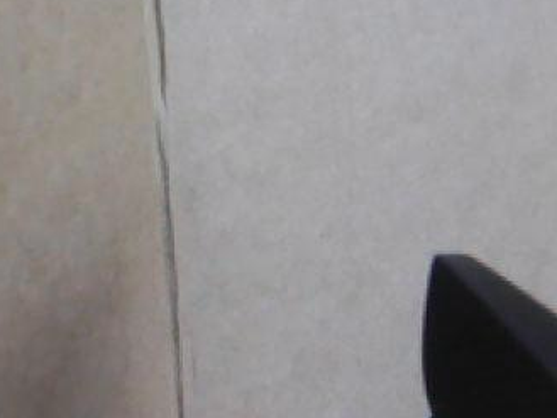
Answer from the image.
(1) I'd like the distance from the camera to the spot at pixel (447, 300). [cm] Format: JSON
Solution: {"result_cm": 11.5}
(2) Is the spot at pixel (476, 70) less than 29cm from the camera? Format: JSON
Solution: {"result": true}
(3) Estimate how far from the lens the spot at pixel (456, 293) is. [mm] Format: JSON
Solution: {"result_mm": 112}
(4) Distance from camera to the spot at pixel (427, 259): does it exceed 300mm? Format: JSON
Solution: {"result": false}
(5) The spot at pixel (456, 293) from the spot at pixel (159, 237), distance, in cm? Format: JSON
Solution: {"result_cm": 6.6}
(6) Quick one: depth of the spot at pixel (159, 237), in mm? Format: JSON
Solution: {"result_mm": 160}
